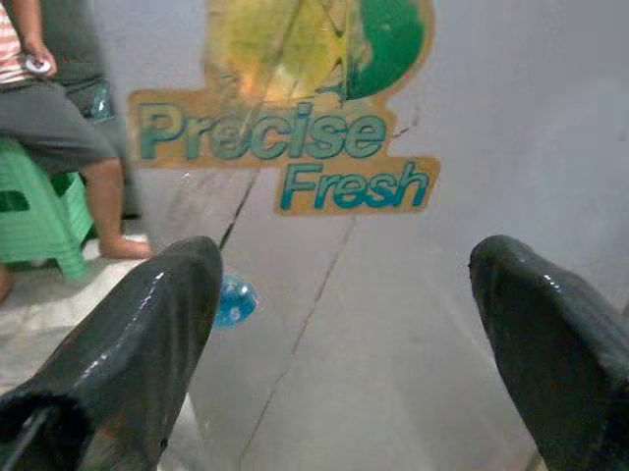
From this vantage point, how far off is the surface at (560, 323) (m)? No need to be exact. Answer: About 0.07 metres from the camera.
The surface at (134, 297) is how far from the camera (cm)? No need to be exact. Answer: Its depth is about 7 centimetres.
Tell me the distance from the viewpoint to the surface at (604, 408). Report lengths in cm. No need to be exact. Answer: Estimated at 6 centimetres.
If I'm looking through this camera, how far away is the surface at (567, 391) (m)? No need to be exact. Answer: About 0.07 metres.
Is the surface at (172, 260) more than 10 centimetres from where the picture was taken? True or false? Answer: False
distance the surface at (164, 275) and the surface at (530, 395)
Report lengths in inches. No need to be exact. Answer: 3 inches or so.
